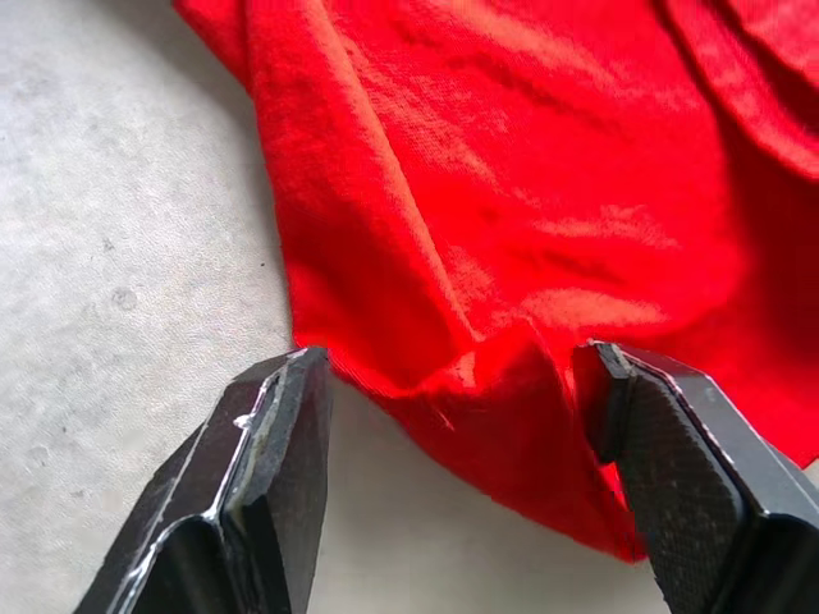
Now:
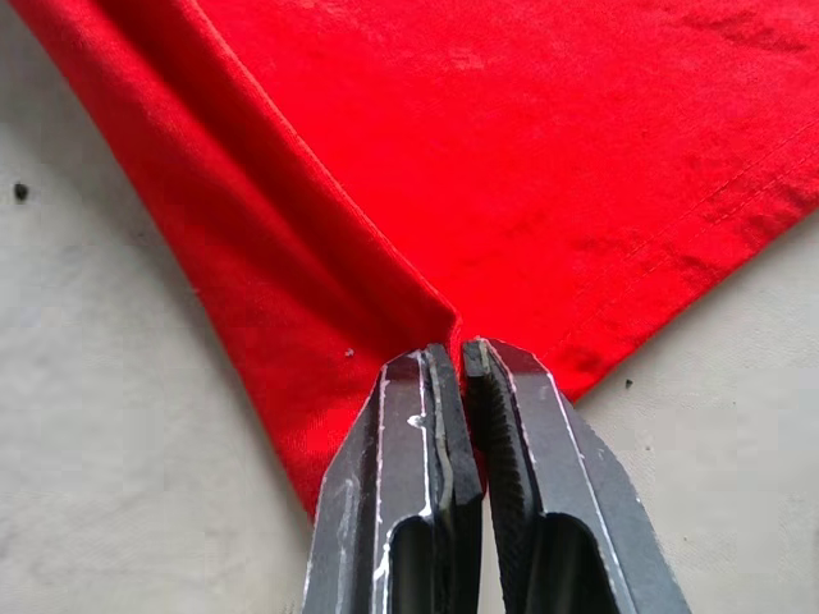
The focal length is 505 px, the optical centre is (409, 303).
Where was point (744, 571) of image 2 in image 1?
out of view
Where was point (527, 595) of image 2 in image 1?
on the gripper
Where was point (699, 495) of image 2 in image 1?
out of view
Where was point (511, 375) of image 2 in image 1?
on the gripper
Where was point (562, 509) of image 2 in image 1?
on the gripper
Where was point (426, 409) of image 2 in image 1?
on the gripper
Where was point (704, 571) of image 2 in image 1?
out of view
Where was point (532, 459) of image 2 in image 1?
on the gripper
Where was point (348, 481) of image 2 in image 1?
on the gripper
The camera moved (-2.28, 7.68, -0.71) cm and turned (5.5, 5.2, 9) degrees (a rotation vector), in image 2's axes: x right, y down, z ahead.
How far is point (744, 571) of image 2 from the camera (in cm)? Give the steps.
Match in image 1: out of view, so can't triangulate
Depth ≈ 11.6 cm
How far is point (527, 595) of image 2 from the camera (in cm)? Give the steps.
Match in image 1: it moves with the camera, so can't triangulate
Depth ≈ 6.4 cm
